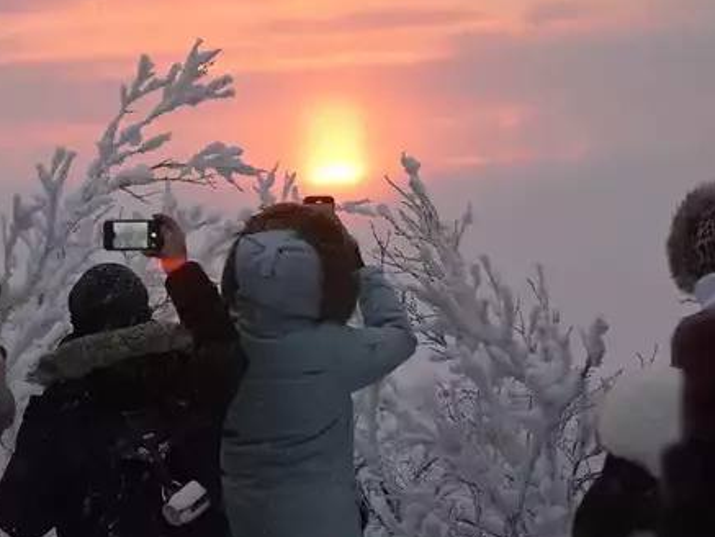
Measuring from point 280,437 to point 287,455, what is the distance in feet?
0.18

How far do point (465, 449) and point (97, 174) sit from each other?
2.49m

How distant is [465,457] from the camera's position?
31.8 feet

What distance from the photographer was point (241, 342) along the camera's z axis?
5.66 metres

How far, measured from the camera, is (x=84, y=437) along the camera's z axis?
17.1 feet

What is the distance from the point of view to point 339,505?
233 inches

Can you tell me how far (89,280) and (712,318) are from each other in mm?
2404

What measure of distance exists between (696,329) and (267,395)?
2.58 metres

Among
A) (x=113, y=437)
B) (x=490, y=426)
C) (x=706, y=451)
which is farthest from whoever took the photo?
(x=490, y=426)

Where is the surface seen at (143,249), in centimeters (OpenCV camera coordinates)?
(-58, -5, 567)

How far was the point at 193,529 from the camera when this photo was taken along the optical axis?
5328 mm

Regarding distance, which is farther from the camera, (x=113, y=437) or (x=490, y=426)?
(x=490, y=426)

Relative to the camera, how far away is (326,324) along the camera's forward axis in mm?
5804

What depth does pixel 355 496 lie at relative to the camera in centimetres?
606

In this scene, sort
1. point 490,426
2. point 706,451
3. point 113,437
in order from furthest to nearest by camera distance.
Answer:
point 490,426 → point 113,437 → point 706,451

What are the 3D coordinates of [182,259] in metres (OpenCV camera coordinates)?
(-0.48, -0.02, 5.69)

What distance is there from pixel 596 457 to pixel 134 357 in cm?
479

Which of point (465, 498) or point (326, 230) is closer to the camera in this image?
point (326, 230)

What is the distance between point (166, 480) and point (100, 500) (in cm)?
17

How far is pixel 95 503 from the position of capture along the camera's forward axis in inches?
206

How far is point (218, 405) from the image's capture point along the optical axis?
5.39 m

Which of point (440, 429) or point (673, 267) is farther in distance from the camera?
point (440, 429)

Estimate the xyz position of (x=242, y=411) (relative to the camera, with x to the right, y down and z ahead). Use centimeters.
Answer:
(-32, 40, 580)
